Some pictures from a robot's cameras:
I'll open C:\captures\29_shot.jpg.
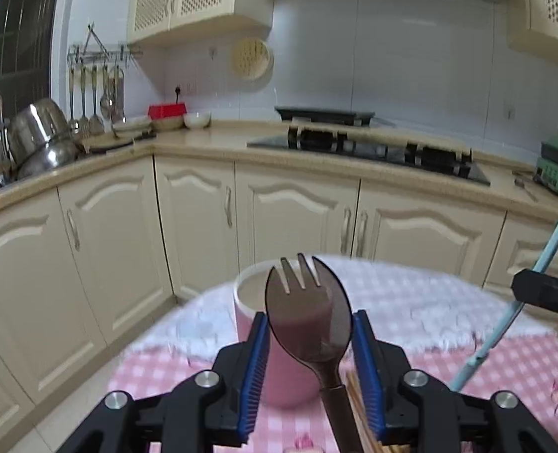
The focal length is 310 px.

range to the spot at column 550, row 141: 735 mm
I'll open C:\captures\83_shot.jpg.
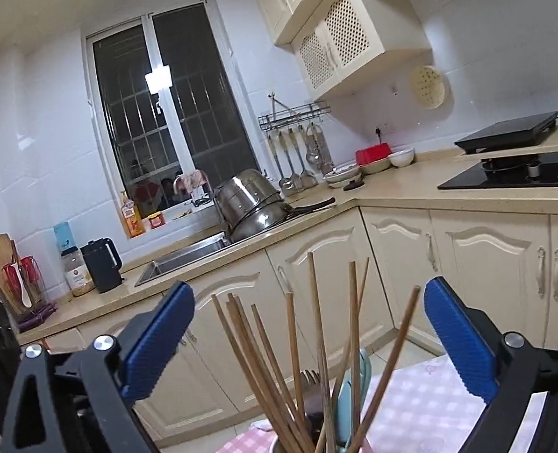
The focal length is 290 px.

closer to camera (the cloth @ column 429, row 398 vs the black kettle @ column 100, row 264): The cloth
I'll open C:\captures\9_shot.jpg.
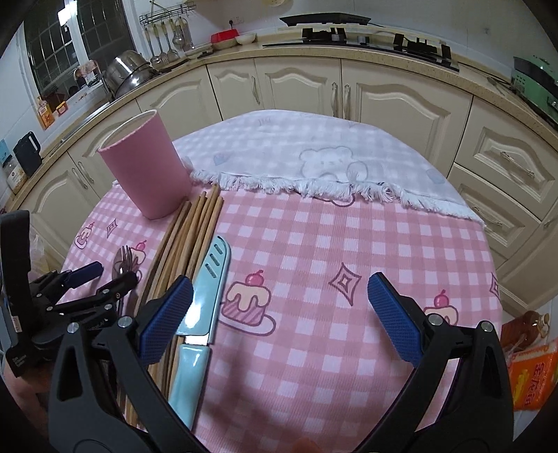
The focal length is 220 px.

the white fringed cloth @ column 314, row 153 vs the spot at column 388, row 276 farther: The white fringed cloth @ column 314, row 153
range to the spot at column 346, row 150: 256 mm
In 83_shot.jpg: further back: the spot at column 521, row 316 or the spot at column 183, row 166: The spot at column 183, row 166
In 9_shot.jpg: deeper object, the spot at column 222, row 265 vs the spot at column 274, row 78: The spot at column 274, row 78
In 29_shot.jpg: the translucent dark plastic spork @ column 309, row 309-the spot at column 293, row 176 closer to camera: The translucent dark plastic spork @ column 309, row 309
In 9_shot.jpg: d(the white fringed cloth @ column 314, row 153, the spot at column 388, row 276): 172 mm
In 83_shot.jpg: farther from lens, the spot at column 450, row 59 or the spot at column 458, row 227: The spot at column 450, row 59
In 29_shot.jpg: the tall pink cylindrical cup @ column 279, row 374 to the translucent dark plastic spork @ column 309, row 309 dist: 134 mm
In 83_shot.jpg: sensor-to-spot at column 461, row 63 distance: 924 mm
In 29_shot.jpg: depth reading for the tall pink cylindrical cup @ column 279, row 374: 227 mm
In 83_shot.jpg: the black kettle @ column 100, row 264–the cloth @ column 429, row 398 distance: 1315 mm
